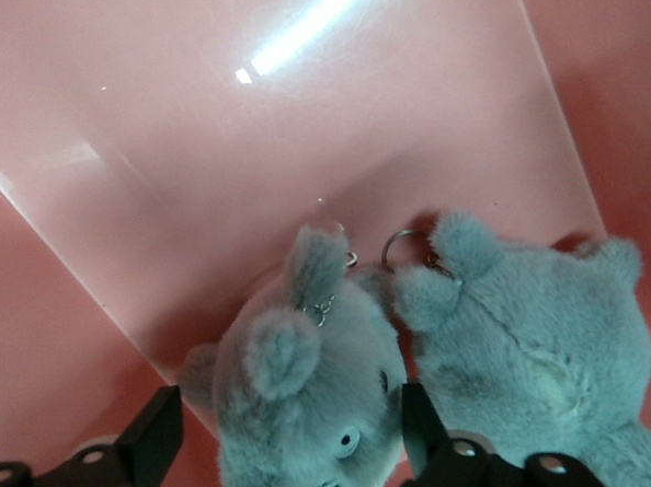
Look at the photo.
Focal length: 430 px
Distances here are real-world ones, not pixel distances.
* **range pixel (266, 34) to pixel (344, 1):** 3.2 centimeters
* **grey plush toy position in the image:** (284, 340)
